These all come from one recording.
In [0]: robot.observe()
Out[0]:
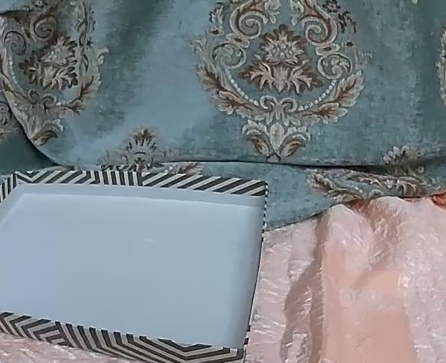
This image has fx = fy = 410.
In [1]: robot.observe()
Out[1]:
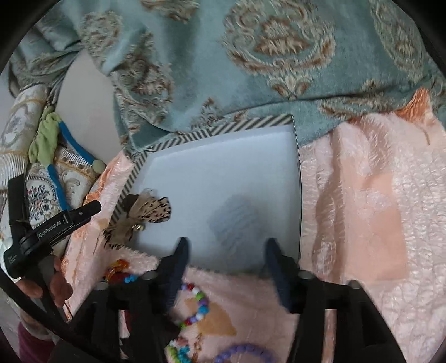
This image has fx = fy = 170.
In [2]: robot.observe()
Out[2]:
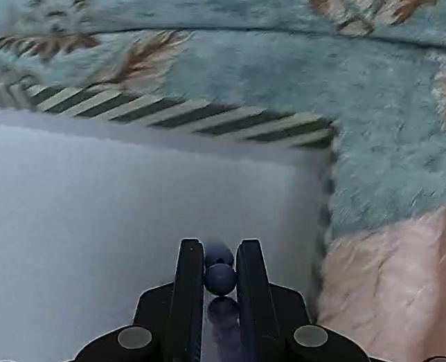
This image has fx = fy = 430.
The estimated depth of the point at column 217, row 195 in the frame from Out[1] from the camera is 249 mm.
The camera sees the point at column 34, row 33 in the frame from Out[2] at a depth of 235 mm.
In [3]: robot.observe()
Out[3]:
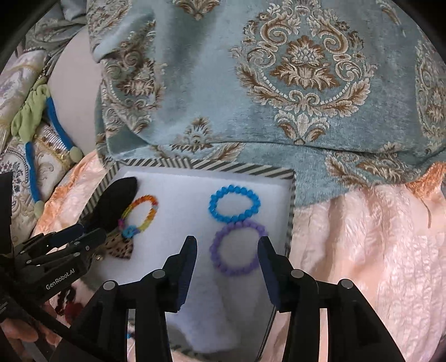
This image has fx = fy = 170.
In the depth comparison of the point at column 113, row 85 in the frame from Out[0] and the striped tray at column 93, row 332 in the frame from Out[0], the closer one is the striped tray at column 93, row 332 in the frame from Out[0].
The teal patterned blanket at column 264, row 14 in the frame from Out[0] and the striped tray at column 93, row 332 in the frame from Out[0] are 420 mm apart.
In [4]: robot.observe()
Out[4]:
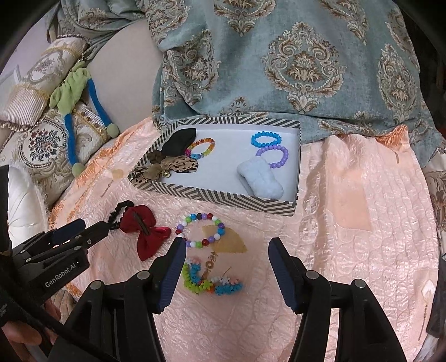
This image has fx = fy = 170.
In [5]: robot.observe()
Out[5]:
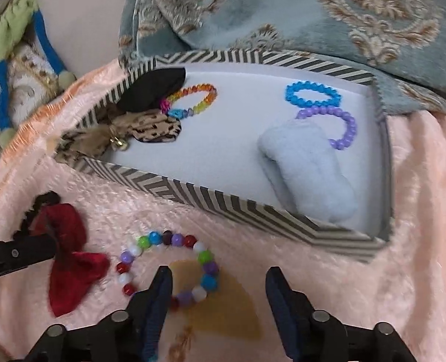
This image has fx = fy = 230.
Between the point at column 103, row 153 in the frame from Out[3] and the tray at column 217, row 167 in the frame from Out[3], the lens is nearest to the tray at column 217, row 167 in the frame from Out[3].
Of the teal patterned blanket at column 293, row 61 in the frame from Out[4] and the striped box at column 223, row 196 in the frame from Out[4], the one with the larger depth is the teal patterned blanket.
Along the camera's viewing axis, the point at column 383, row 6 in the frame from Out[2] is 183 mm out.
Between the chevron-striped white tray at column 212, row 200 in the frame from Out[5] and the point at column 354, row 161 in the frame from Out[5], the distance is 130 mm.
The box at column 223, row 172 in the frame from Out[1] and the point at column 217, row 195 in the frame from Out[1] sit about 40 mm from each other.
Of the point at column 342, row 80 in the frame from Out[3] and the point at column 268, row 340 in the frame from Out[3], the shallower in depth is the point at column 268, row 340 in the frame from Out[3].
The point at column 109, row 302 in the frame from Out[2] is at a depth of 169 mm.
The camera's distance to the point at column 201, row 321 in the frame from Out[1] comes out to 160 mm.
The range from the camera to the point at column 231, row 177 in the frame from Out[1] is 254 mm.
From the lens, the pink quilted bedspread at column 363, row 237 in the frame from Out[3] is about 160 mm away.
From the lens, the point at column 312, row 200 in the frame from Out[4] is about 239 mm away.
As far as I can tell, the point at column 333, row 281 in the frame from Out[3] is 128 mm from the camera.
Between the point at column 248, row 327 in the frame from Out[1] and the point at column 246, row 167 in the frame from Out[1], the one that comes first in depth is the point at column 248, row 327 in the frame from Out[1].
